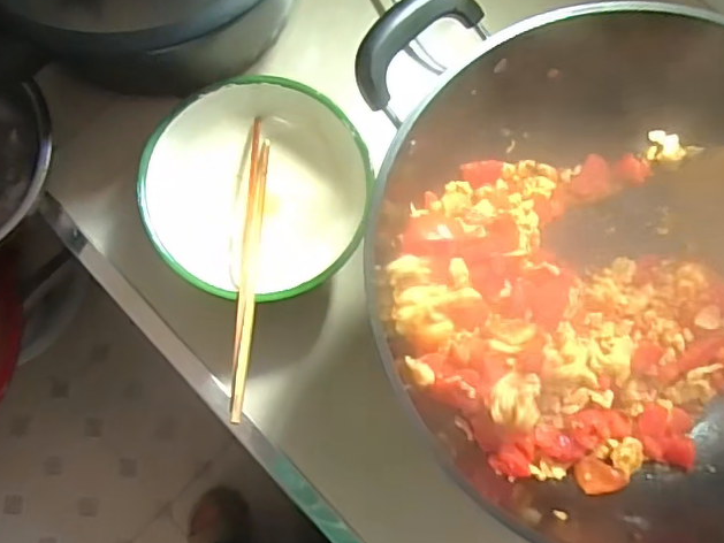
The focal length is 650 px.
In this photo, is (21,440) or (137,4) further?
(21,440)

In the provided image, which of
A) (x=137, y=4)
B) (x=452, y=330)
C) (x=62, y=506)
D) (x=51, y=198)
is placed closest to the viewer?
(x=452, y=330)

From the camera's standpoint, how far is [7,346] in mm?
875

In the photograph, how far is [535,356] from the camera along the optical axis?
1.445 ft

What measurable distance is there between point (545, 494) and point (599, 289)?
0.151 meters

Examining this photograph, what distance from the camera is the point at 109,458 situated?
1191 mm

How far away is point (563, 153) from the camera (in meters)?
0.525

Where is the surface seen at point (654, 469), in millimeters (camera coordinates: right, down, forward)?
(198, 136, 482)

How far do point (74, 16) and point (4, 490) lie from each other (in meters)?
1.039

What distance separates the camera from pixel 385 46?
41.0 cm

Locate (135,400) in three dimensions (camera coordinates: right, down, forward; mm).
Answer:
(-435, 247, 1209)

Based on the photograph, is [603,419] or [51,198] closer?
[603,419]

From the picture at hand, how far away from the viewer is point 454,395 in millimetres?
440

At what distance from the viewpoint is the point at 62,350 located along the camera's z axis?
1203mm

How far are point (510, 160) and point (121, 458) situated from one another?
98.2 centimetres

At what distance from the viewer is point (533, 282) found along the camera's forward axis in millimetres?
458

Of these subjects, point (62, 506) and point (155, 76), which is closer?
point (155, 76)

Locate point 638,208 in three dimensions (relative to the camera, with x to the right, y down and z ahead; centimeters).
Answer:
(20.9, -4.9, 52.6)

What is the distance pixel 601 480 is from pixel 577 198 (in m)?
0.211

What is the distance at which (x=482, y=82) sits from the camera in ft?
1.501

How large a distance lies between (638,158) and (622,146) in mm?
15

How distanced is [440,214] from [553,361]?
0.396 feet

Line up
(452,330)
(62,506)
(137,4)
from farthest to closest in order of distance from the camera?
(62,506) → (137,4) → (452,330)
